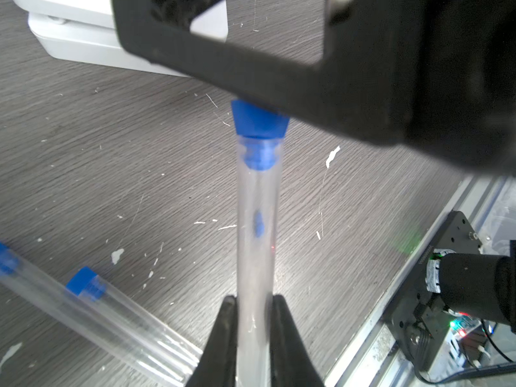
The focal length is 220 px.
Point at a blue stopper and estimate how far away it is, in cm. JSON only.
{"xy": [84, 281], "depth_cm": 14.5}
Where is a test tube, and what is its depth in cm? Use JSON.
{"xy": [131, 342], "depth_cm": 15.8}
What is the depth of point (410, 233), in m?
0.29
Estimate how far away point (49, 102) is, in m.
0.17
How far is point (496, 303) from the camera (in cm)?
20.4
